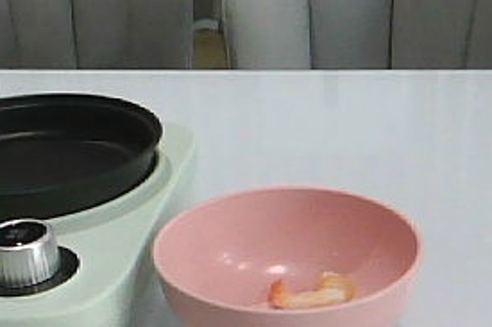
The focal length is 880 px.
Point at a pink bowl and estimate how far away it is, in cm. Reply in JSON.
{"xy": [292, 265], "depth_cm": 48.3}
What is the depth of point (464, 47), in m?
1.275
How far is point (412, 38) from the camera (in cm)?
131.3
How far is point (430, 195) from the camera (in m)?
0.619
